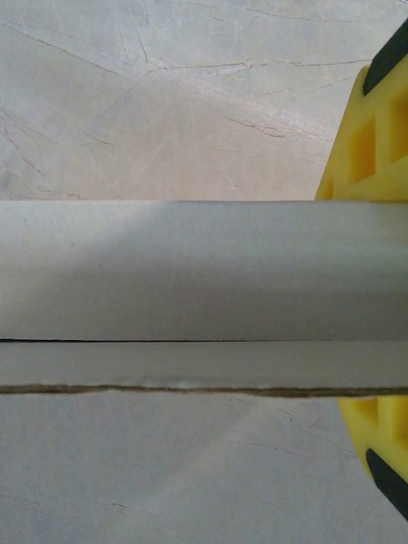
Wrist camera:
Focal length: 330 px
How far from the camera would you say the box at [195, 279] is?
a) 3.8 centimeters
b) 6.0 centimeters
b
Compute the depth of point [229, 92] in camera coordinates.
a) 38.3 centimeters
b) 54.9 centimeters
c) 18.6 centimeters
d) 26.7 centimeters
c
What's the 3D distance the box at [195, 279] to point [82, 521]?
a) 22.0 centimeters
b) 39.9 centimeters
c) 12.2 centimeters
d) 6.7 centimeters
a
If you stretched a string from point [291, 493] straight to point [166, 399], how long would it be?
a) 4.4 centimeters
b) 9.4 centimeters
b
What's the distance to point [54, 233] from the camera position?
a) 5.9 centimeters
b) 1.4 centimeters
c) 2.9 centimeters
a
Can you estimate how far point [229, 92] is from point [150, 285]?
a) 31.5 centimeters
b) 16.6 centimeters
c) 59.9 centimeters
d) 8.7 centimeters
b
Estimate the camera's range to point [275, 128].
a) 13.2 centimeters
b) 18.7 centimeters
b
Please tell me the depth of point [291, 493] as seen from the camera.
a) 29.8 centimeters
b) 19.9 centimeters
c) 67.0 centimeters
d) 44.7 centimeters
b
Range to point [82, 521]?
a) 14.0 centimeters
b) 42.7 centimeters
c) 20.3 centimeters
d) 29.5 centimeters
c
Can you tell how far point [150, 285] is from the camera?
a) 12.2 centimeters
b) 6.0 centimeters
b
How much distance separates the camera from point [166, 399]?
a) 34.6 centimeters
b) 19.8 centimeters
b
